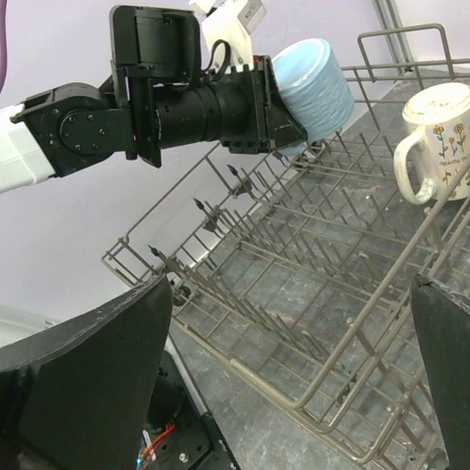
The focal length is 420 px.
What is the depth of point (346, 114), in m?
0.51
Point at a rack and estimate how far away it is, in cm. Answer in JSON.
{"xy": [292, 268], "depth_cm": 65.0}
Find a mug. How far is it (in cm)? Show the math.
Position in the image: (442, 113)
Opposite edges: (430, 87), (444, 196)
Apparent span = sqrt((444 - 430)^2 + (196 - 87)^2) = 110 px
Physical span: about 13.4 cm
Distance = focal length * physical span / apparent span = 420 * 13.4 / 110 = 51.2 cm
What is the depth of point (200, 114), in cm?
39.5
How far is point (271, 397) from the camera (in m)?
0.32
